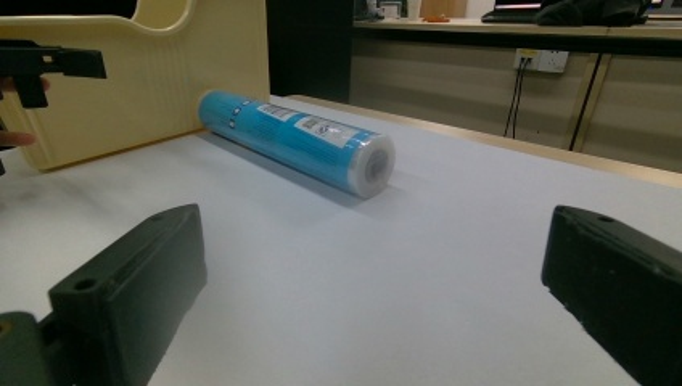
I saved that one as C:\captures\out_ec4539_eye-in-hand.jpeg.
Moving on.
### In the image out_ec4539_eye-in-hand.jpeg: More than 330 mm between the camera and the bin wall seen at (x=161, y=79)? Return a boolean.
true

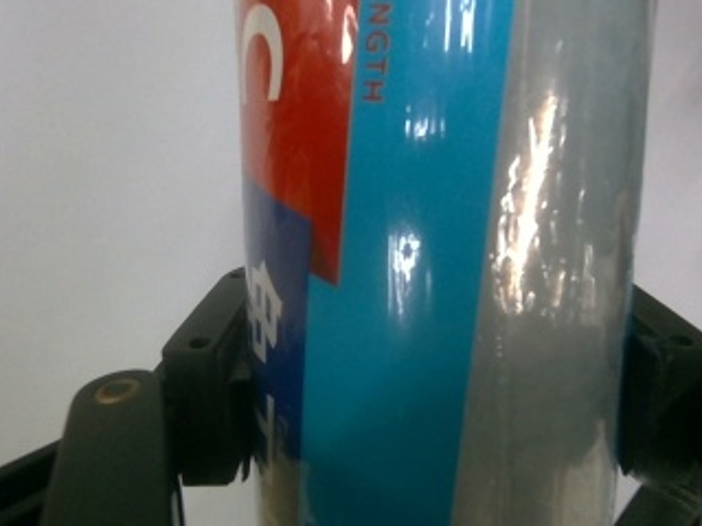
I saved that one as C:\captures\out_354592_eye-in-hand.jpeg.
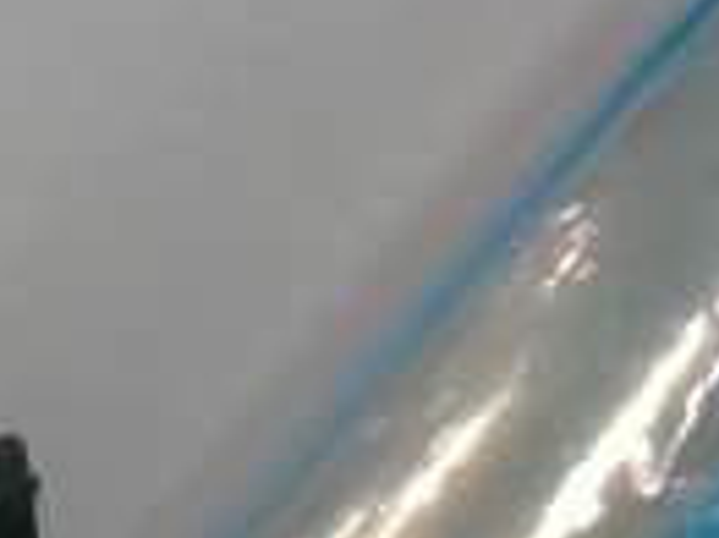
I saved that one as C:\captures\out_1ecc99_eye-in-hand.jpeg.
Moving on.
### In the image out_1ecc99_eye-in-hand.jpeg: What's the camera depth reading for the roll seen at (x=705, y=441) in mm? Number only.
68

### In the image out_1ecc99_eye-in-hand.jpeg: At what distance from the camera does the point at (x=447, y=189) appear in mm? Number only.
164

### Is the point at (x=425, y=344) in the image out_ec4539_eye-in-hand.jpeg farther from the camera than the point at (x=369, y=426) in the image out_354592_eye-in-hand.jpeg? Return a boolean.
true

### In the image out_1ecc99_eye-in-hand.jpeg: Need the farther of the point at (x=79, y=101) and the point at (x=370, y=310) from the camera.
point at (x=79, y=101)

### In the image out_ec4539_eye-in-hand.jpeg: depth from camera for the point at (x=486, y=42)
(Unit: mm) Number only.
1298

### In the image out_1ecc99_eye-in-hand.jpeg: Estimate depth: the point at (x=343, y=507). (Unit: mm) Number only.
72

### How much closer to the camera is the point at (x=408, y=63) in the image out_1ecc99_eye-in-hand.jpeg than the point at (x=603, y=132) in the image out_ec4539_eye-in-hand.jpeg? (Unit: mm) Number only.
1070

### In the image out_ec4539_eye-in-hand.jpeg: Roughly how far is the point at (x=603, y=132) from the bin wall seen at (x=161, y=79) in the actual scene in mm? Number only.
1427

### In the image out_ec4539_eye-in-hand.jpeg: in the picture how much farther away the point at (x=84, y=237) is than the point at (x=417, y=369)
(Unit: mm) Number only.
111

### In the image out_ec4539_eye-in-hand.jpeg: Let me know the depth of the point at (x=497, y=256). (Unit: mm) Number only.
250

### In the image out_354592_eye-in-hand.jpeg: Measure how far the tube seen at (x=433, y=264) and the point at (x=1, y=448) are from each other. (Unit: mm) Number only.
249

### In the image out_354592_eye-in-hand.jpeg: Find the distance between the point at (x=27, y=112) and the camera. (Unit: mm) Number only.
229

